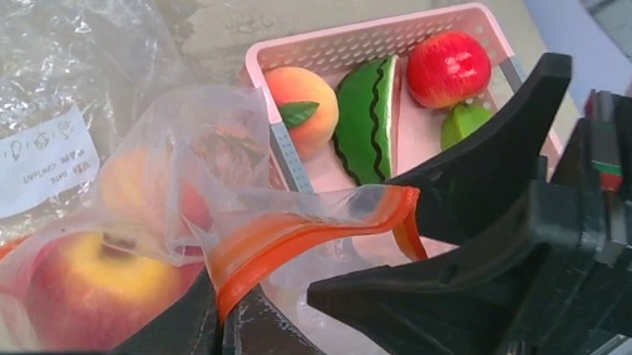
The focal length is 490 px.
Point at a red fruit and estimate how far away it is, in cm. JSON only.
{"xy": [448, 70], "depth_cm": 46.9}
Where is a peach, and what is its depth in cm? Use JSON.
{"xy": [292, 84], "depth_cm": 38.0}
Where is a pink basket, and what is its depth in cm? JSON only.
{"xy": [331, 53], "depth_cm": 43.6}
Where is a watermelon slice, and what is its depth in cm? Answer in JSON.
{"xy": [365, 137], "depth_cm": 43.5}
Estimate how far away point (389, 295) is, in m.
0.182
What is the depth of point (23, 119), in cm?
35.6
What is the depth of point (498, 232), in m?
0.148
